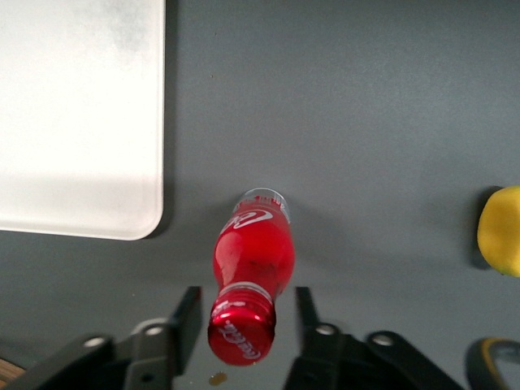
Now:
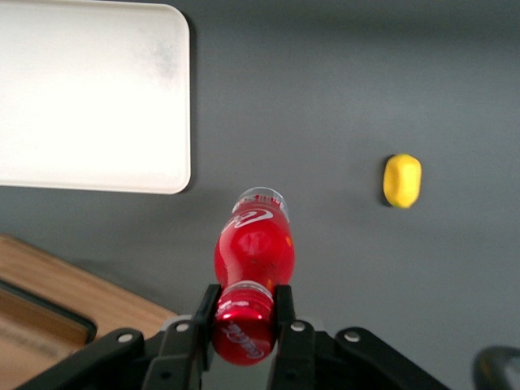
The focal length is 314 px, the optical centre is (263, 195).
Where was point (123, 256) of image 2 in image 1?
[56, 333]
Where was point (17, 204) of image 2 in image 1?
out of view
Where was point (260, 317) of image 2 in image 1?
moved
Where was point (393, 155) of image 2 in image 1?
[498, 187]
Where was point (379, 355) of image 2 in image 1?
on the gripper
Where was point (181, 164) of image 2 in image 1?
[149, 193]
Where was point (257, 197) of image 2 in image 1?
moved
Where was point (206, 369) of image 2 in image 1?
on the gripper
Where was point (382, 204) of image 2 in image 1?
[472, 264]
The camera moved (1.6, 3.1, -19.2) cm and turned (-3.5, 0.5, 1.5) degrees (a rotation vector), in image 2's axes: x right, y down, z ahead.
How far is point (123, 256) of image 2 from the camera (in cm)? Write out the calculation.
Match in image 1: (56, 333)
Lens distortion: small
Corrected for the turn = (56, 333) rotated by (3.5, -0.5, -1.5) degrees = (61, 317)
Shift in x = 61 - 123 = -62 px
Pixels from centre = 61 - 263 = -202 px
Depth = (focal length * move right - pixels from centre * move ahead) / shift = (314 * 1.6 - (-202) * (-19.2)) / (-62) = (502.4 - 3878.4) / (-62) = -3376 / (-62) = 54.5 cm
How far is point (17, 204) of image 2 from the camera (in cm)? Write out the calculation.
Match in image 1: out of view, so can't triangulate
Depth by eye ~ 51.1 cm
